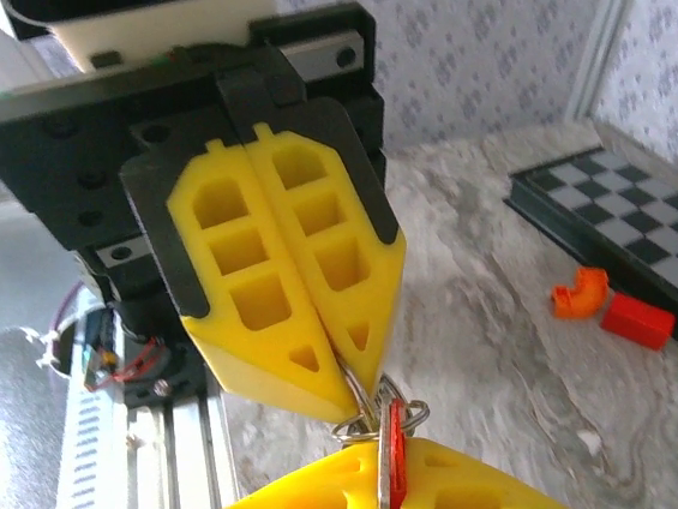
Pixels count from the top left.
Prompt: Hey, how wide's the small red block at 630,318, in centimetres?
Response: 4.0

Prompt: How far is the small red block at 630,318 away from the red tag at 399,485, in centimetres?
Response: 46.2

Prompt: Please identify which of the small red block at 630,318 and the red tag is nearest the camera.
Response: red tag

